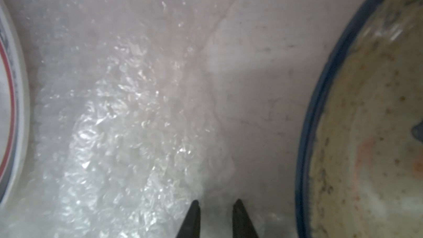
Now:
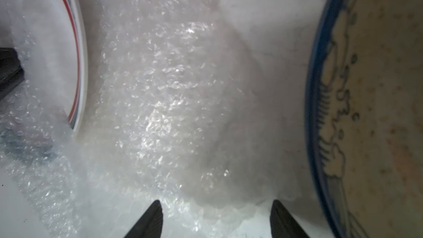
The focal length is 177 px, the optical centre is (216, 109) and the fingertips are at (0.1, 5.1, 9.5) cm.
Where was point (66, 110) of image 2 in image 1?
out of view
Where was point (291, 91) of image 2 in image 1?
[267, 158]
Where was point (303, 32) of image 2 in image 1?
[277, 103]
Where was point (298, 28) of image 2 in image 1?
[271, 100]
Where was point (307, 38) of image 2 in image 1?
[281, 109]
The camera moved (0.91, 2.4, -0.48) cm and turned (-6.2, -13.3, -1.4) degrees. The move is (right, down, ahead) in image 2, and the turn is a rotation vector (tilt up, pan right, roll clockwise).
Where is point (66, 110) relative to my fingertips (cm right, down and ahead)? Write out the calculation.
In image 1: out of view, so can't triangulate
Depth by eye ≈ 14.3 cm
Right of the camera = (x − centre x) × depth / focal length = (66 − 216) × 14.3 / 177 = -12.1 cm
Down from the camera = (y − centre y) × depth / focal length = (110 − 109) × 14.3 / 177 = 0.1 cm
From the fingertips = (right, down, depth) − fingertips = (-12.1, 0.1, 14.3) − (0.1, 5.1, 9.5) = (-12.2, -5.0, 4.8) cm
Would closing now pinch that exact spot? no
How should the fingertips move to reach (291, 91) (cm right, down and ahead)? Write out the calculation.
In image 1: (267, 158)
Lens distortion: small, but non-square pixels can throw off triangulation
Depth by eye ≈ 9.1 cm
Right of the camera = (x − centre x) × depth / focal length = (291 − 216) × 9.1 / 177 = 3.9 cm
Down from the camera = (y − centre y) × depth / focal length = (91 − 109) × 9.1 / 177 = -0.9 cm
From the fingertips = (right, down, depth) − fingertips = (3.9, -0.9, 9.1) − (0.1, 5.1, 9.5) = (3.8, -6.0, -0.4) cm
Would closing now pinch that exact spot? no
